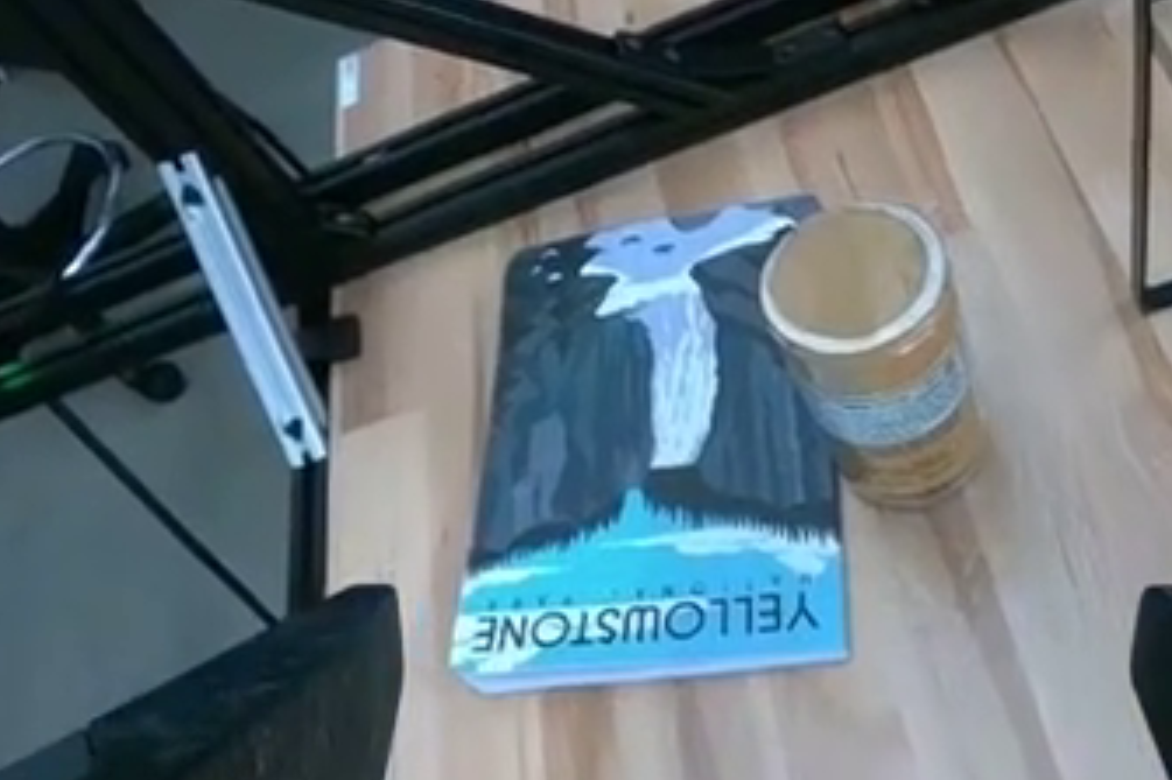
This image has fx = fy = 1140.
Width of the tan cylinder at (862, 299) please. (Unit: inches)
Roughly 2.0 inches.
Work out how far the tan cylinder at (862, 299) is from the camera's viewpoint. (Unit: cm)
Roughly 35.0 centimetres.
